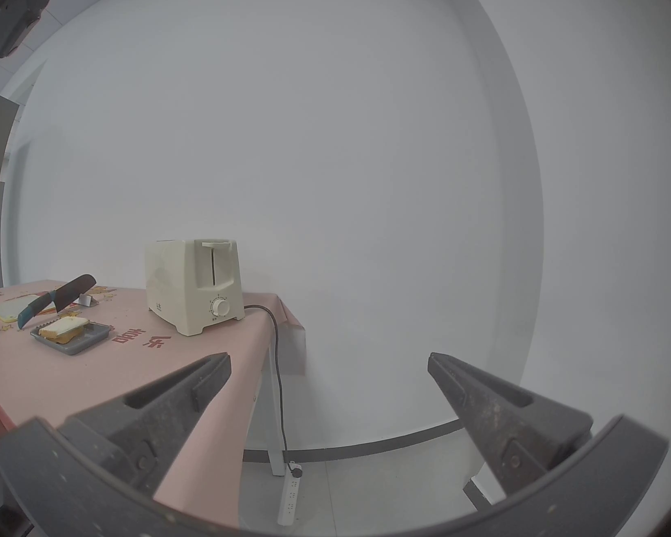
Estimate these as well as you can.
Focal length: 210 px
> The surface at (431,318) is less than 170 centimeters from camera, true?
yes
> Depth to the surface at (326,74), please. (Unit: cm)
57.2 centimeters
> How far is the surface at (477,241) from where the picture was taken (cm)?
73.1 centimeters
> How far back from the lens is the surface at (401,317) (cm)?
71.1 centimeters
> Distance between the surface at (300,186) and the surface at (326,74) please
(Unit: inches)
17.5 inches
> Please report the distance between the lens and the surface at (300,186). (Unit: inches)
24.0 inches
